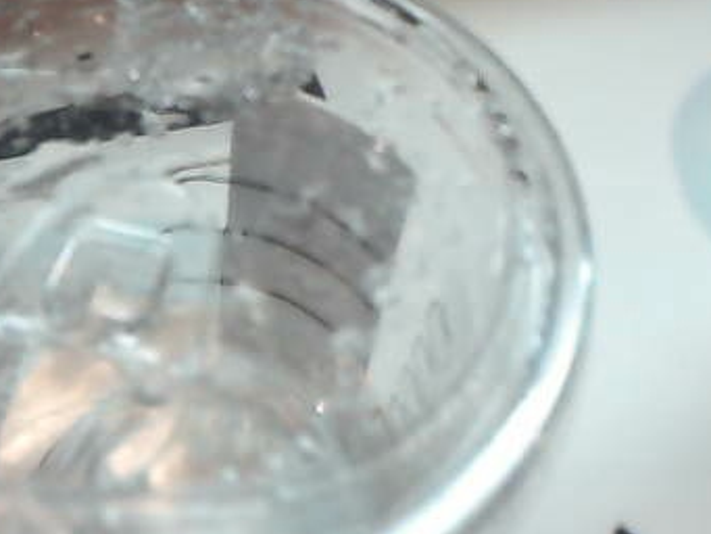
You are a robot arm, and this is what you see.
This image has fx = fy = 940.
Question: Which one's further back, pixel [645, 76] or pixel [678, 380]?
Answer: pixel [645, 76]

Question: Which one's further back, pixel [553, 71] or pixel [547, 480]?
Answer: pixel [553, 71]

Question: Which one's further back, pixel [649, 1] or pixel [672, 286]?
Answer: pixel [649, 1]

Question: Find the depth of pixel [632, 144]. Give it in cm.
Answer: 26.1

